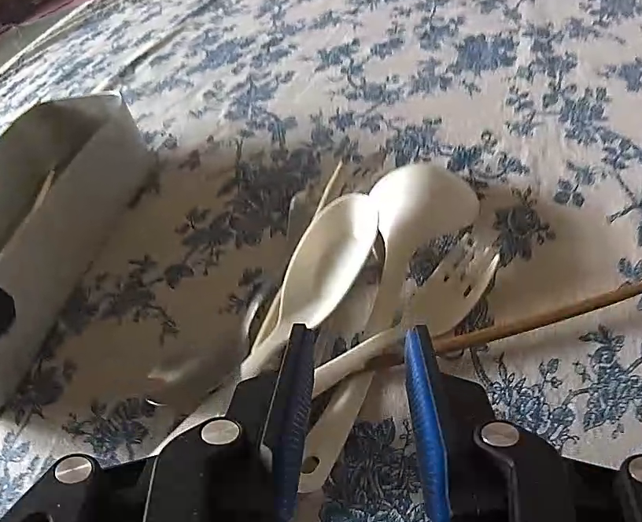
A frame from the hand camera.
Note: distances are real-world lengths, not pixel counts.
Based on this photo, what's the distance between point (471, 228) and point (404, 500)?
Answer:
12.8 centimeters
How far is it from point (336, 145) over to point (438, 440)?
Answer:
23.0 centimeters
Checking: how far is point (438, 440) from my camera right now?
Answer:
8.0 centimeters
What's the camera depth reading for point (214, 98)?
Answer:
35.8 centimeters
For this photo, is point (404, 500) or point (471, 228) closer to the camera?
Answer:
Point (404, 500)
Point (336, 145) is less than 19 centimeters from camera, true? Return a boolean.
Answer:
False
